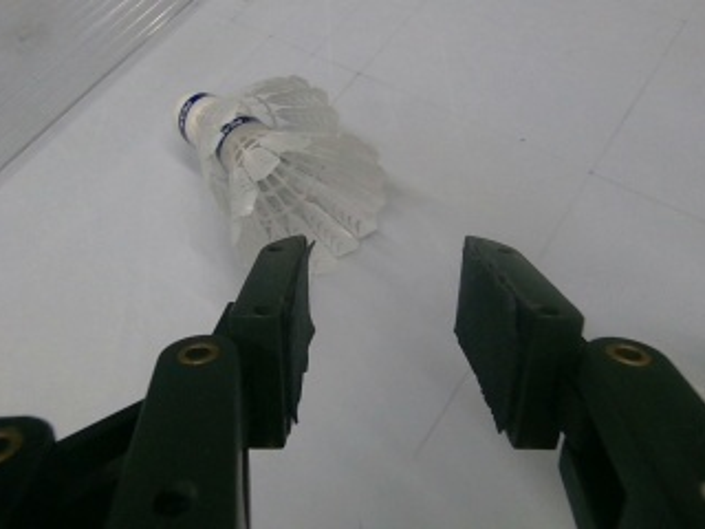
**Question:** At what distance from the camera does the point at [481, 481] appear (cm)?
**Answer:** 15.7cm

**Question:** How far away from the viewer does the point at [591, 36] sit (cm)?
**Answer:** 23.3cm

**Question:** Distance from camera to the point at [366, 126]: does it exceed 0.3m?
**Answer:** no

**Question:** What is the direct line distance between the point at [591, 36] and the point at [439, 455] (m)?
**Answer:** 0.209m

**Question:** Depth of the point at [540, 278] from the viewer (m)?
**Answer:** 0.086m

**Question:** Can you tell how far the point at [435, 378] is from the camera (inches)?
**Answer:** 6.8in

